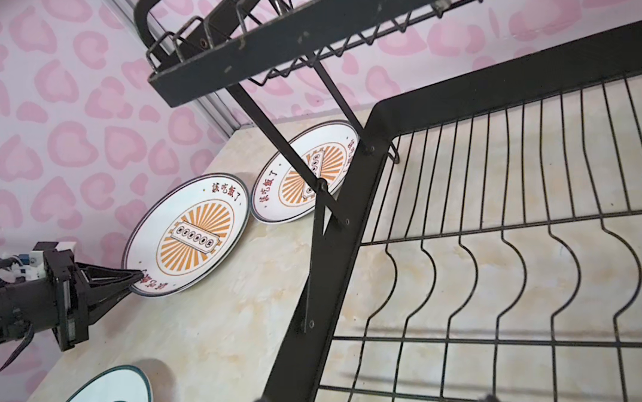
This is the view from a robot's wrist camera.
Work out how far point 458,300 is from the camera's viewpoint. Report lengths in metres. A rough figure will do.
About 0.31 m
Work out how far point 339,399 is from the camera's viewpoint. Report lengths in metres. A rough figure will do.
About 0.33 m
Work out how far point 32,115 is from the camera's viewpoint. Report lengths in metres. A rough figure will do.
About 0.68 m
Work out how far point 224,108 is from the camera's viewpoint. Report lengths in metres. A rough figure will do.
About 0.87 m
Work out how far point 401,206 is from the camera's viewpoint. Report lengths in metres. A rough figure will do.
About 0.42 m
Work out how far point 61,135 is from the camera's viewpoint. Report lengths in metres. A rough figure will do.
About 0.71 m
